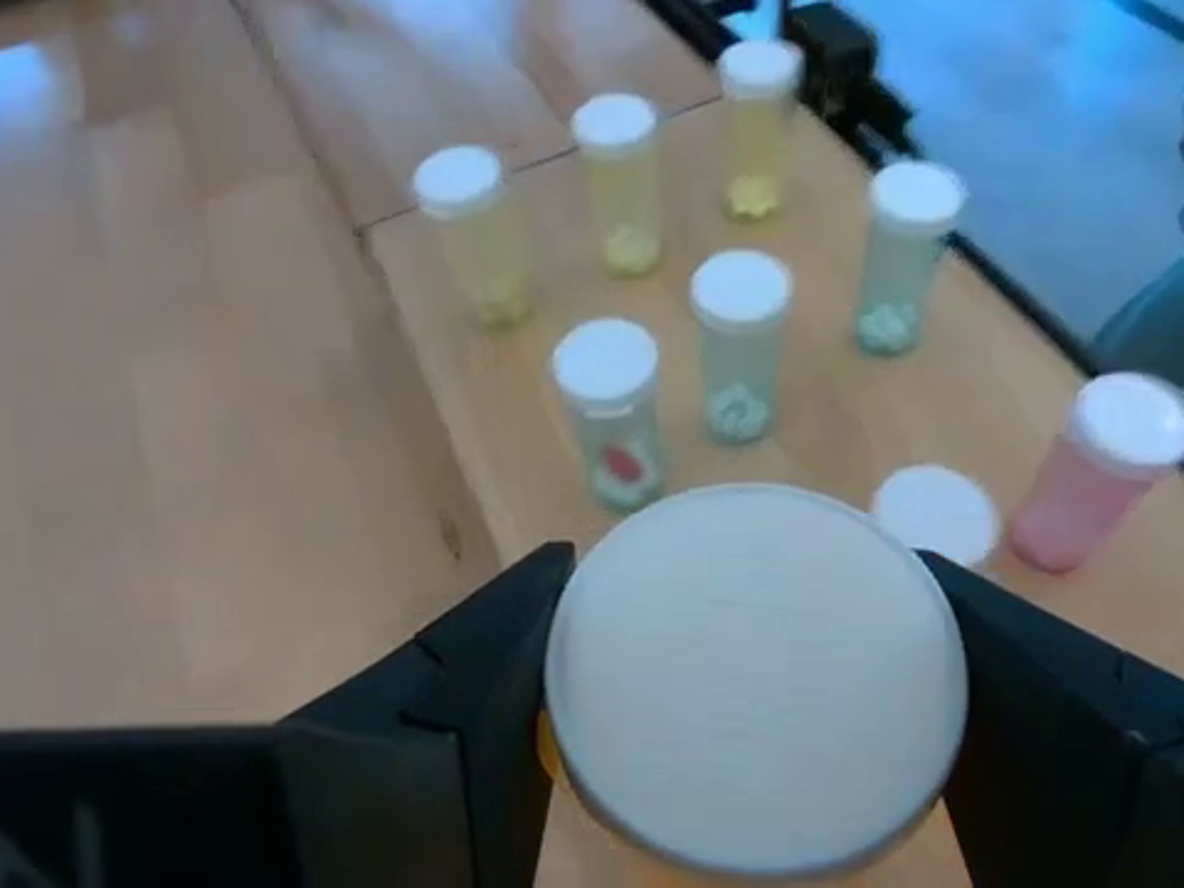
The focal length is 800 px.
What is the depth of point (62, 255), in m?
0.40
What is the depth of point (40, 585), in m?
0.30
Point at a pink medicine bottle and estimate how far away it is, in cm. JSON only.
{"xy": [1126, 442], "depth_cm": 17.9}
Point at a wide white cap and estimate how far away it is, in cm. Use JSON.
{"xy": [743, 284], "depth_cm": 21.4}
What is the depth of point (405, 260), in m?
0.32
